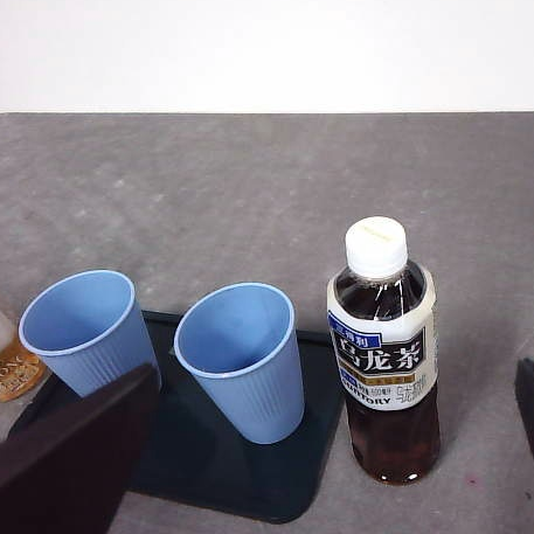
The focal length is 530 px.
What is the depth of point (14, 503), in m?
0.076
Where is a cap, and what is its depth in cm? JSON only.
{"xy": [375, 241], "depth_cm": 26.3}
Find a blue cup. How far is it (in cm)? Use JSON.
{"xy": [235, 340], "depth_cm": 40.9}
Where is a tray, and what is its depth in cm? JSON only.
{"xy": [199, 463], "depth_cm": 40.3}
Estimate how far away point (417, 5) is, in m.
0.676
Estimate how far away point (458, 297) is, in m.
0.501
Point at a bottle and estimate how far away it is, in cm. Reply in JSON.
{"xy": [382, 295], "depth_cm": 27.0}
